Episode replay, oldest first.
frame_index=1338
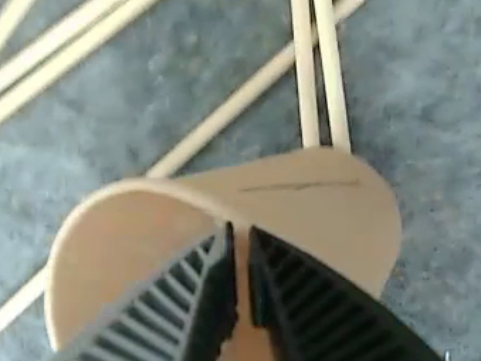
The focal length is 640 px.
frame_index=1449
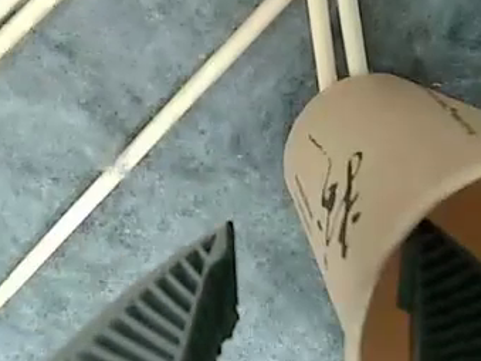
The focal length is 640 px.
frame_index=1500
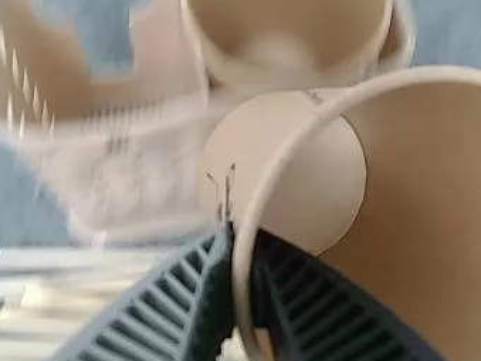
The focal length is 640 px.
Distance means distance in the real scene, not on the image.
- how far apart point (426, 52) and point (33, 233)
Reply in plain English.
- Best guess: 22.8 cm.
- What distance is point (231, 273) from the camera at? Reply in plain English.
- About 12.5 cm from the camera.
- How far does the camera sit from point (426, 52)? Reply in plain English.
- About 35.3 cm.
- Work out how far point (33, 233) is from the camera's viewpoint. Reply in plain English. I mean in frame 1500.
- I'd estimate 32.7 cm.
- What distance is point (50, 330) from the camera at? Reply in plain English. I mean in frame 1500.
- The camera is 31.6 cm from point (50, 330).
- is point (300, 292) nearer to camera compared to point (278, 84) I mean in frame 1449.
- No
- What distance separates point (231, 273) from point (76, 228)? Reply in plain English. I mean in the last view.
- Looks like 22.0 cm.
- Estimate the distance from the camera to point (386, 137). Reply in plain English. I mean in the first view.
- 20.4 cm from the camera.
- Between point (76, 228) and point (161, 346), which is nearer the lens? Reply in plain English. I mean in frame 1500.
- The nearer one is point (161, 346).
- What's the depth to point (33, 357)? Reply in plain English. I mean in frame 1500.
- Around 31.2 cm.
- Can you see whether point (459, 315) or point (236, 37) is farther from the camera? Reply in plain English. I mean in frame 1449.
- That would be point (236, 37).
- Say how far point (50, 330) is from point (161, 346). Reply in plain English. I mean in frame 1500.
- My estimate is 23.4 cm.
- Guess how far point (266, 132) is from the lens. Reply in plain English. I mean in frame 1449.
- That's 20.4 cm.
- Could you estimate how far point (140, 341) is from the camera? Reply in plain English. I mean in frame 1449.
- Point (140, 341) sits about 10.1 cm away.
